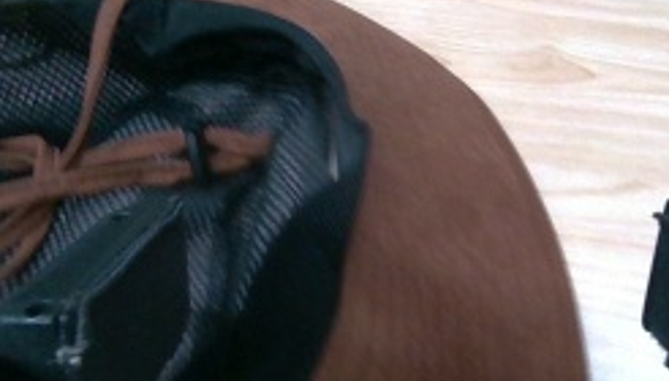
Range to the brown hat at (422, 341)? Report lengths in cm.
Maybe 18 cm.
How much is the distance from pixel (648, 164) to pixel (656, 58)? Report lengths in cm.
The distance is about 7 cm.
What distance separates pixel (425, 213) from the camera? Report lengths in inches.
It's about 8 in away.
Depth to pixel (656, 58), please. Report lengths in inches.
I'd say 11 in.
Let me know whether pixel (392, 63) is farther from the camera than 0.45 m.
no
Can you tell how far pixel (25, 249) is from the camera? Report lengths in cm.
It's roughly 20 cm from the lens.
